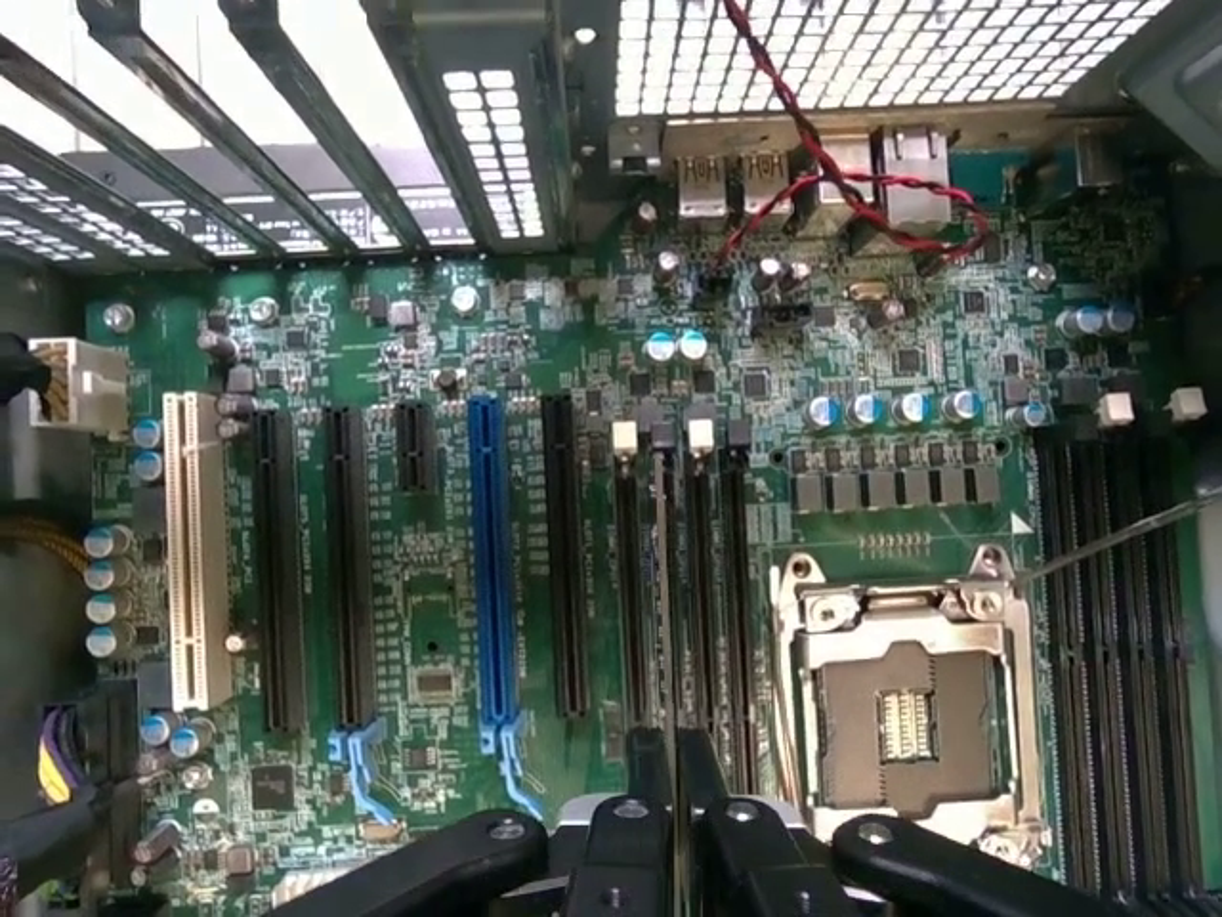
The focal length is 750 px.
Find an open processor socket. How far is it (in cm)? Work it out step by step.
Location: (907, 709)
Edges: (775, 712), (1033, 705)
Apparent size = sqrt((1033 - 775)^2 + (712 - 705)^2) = 258 px
Physical size ≈ 7.6 cm
Depth = focal length * physical size / apparent size = 750 * 7.6 / 258 = 22.1 cm
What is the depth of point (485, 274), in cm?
21.9
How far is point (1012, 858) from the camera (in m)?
0.210
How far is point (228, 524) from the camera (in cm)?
21.3
